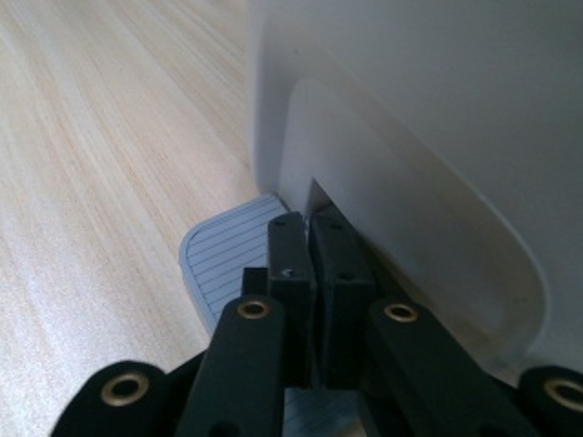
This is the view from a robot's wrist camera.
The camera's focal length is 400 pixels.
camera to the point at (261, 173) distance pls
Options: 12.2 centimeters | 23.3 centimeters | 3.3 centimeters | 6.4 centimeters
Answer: 12.2 centimeters
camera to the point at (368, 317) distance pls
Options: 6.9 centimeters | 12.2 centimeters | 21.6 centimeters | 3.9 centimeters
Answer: 6.9 centimeters
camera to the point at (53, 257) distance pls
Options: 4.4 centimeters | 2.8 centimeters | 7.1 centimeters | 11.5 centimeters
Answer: 11.5 centimeters
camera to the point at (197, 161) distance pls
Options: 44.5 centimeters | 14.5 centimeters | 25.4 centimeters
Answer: 14.5 centimeters
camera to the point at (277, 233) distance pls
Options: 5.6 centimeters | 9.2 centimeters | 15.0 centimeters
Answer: 9.2 centimeters
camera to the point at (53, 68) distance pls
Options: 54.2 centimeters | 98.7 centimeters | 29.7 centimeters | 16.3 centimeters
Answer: 16.3 centimeters
